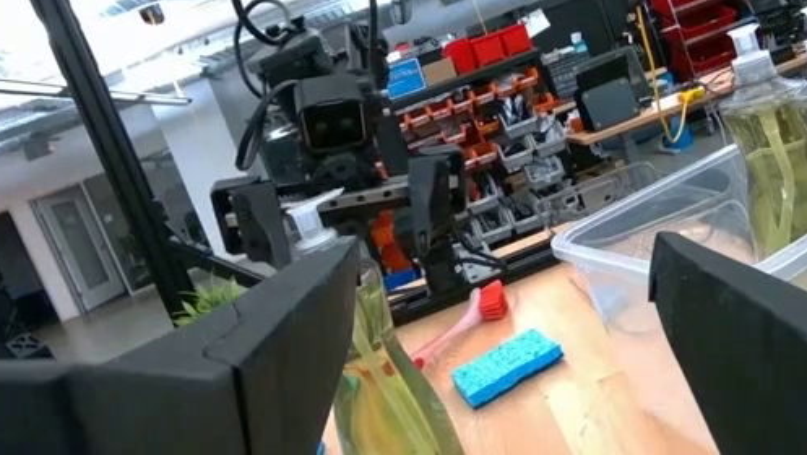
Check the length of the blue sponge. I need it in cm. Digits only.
10.4
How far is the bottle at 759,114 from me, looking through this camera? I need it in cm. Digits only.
39.2
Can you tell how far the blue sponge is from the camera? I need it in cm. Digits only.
50.8
